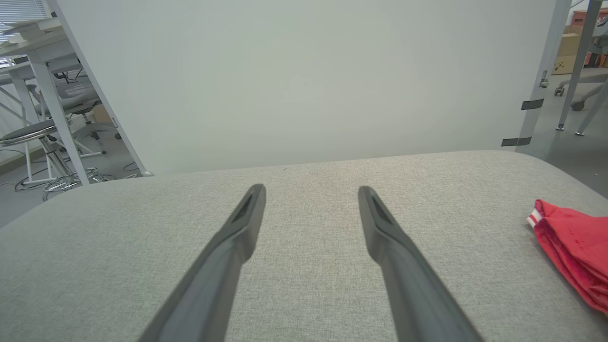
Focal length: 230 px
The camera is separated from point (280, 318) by 8.0 in.
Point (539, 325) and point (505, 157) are 12.5 in apart.
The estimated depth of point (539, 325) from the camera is 6.6 in.
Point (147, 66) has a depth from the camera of 25.5 in.
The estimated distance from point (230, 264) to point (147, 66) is 30.8 in.
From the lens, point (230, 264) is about 2.8 in away.
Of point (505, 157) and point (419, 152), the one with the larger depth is point (419, 152).
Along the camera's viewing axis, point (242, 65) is 23.5 in out.
